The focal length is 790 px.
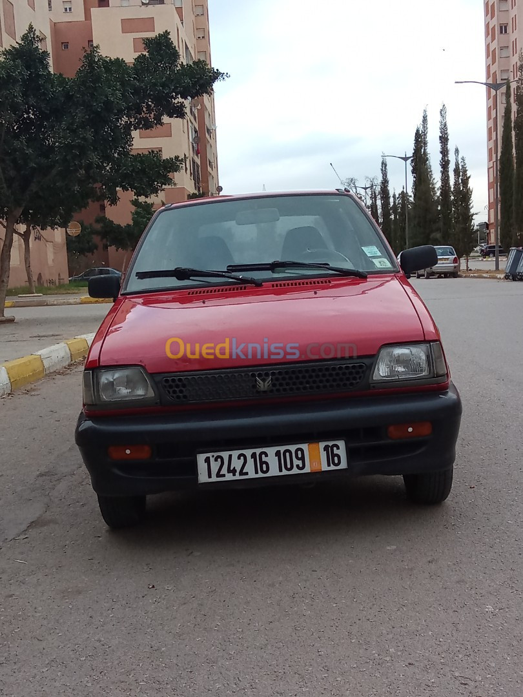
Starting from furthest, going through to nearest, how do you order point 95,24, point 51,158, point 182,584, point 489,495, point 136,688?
point 95,24 > point 51,158 > point 489,495 > point 182,584 > point 136,688

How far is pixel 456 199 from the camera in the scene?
43125 mm

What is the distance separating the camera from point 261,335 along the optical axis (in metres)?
3.29

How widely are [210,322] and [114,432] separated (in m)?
0.62

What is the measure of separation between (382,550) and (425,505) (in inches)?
22.7

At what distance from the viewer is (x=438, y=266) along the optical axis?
37.4 m

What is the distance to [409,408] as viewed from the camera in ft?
10.7

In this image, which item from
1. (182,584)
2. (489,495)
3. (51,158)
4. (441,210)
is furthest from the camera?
(441,210)

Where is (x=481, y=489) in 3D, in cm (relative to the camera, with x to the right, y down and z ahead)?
(111, 71, 400)

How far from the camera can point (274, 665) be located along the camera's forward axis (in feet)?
7.80

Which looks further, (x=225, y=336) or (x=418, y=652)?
(x=225, y=336)

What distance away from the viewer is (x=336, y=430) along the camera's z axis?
326 centimetres

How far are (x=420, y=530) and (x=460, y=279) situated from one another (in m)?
31.1

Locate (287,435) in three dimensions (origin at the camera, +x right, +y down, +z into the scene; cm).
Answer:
(10, 36, 325)

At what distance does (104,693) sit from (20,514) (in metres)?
2.03

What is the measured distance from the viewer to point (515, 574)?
9.70 ft

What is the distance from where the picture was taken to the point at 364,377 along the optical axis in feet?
10.8

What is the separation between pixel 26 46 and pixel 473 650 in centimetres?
1654

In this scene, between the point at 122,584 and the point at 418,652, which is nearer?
the point at 418,652

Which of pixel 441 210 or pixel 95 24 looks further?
pixel 95 24

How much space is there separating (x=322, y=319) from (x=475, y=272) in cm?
3698

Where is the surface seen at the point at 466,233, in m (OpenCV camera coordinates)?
(10.97, -6.13, 42.28)

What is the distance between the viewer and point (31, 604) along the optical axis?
2.97 m
